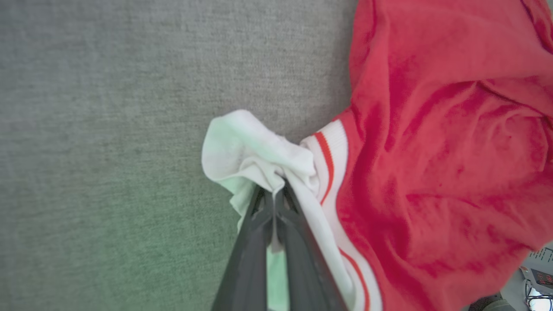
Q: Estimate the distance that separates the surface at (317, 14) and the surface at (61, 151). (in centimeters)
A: 12.5 centimeters
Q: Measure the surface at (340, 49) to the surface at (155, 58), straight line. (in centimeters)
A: 8.5 centimeters
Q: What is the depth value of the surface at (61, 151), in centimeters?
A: 7.9 centimeters
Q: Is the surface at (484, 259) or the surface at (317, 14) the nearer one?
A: the surface at (317, 14)
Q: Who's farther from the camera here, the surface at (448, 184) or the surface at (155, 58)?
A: the surface at (448, 184)
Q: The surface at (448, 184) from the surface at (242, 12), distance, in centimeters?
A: 15.3 centimeters
